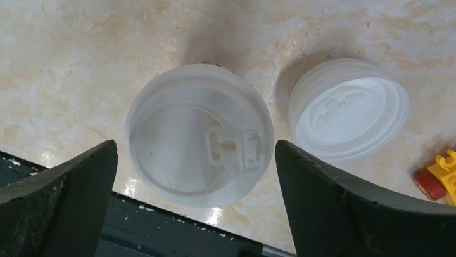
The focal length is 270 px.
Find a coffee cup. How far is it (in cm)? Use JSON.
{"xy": [199, 135], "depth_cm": 15.4}
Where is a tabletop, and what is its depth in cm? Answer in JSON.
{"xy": [49, 28], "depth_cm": 25.7}
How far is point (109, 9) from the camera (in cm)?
24.9
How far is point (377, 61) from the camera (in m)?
0.248
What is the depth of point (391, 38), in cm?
24.1
